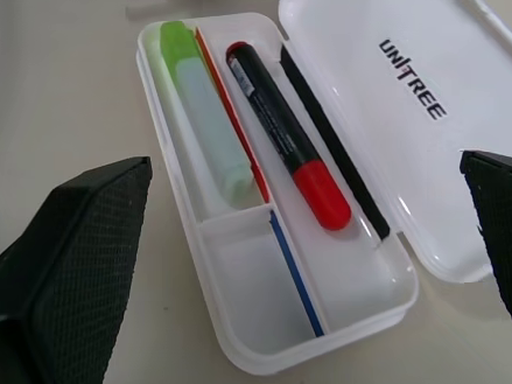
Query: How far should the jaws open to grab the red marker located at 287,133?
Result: 1.7 cm
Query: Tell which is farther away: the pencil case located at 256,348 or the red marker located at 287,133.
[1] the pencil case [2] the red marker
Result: [2]
